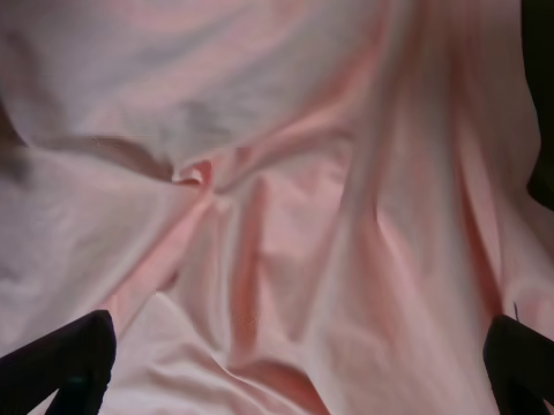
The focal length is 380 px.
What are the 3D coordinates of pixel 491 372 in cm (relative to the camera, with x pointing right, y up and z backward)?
(5.4, -4.2, -9.0)

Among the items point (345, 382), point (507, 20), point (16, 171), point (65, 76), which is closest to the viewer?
point (507, 20)

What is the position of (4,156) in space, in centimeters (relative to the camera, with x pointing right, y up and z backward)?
(-19.1, 3.6, -27.3)

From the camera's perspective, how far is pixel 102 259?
243 millimetres

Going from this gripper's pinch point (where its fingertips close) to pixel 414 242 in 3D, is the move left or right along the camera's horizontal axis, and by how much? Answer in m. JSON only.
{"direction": "right", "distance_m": 0.059}

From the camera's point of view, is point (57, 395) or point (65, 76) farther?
point (65, 76)

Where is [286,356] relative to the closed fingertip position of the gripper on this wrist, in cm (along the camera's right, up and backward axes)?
(0.0, -4.4, -10.2)

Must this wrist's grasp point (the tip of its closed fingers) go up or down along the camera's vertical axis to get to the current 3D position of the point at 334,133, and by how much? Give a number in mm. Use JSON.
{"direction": "up", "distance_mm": 71}

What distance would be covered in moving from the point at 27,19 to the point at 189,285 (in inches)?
8.27

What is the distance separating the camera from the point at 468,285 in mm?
165

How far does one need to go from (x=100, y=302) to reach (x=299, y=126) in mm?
169

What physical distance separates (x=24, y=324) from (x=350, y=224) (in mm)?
241

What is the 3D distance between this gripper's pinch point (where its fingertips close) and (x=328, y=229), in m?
0.096

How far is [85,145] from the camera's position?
24.3 cm

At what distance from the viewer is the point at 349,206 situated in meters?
0.183

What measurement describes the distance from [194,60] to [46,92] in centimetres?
11.4

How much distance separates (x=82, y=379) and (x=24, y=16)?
270 mm

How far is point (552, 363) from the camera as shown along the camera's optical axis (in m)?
0.068

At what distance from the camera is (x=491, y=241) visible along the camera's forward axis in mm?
160

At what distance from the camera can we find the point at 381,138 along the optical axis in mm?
176

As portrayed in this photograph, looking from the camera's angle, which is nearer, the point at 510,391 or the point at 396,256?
the point at 510,391

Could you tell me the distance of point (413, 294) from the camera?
17.2 centimetres

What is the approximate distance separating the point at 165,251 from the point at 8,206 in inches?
5.33

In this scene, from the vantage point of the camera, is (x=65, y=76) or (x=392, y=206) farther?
(x=65, y=76)

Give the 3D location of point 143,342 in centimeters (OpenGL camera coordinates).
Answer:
(-8.1, -8.3, -23.3)

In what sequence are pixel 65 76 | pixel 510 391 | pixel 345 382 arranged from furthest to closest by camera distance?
pixel 65 76 > pixel 345 382 > pixel 510 391

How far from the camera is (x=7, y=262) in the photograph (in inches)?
10.88
